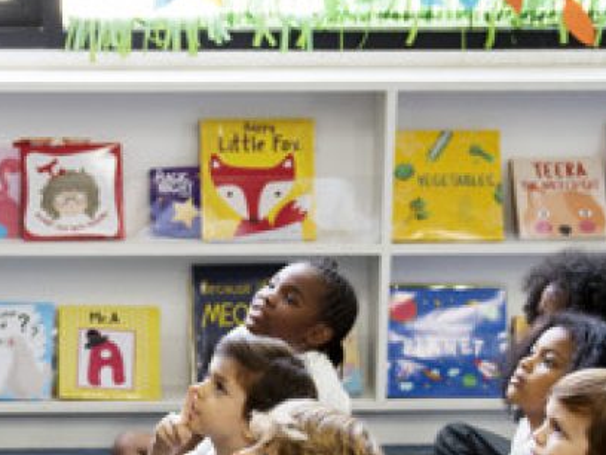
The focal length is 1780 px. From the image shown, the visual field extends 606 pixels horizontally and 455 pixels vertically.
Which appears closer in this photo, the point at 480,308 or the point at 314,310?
the point at 314,310

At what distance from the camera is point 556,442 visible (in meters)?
2.50

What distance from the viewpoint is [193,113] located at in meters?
4.18

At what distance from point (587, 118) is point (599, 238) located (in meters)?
0.32

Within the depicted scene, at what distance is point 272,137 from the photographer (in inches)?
164

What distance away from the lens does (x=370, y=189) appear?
424cm

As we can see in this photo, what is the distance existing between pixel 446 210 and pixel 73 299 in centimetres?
90

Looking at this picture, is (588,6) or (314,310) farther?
(588,6)

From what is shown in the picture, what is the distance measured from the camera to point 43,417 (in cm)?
409

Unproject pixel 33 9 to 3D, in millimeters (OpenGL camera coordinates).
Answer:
(-626, 505, -4141)

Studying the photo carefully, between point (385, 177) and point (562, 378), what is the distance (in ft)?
4.54

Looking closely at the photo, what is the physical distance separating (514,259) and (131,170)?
938 millimetres

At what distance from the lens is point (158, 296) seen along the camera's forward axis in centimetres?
422

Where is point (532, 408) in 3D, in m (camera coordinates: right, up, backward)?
(0.37, -0.29, -2.92)

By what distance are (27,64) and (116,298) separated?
1.92 feet

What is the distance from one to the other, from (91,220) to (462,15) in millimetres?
994

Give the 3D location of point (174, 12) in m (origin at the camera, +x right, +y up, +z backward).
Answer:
(-0.30, 0.50, -4.16)

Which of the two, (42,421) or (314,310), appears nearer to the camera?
(314,310)

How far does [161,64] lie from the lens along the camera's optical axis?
4.14 metres

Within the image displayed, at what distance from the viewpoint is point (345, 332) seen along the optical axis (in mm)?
3311

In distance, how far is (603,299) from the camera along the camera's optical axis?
3417 millimetres
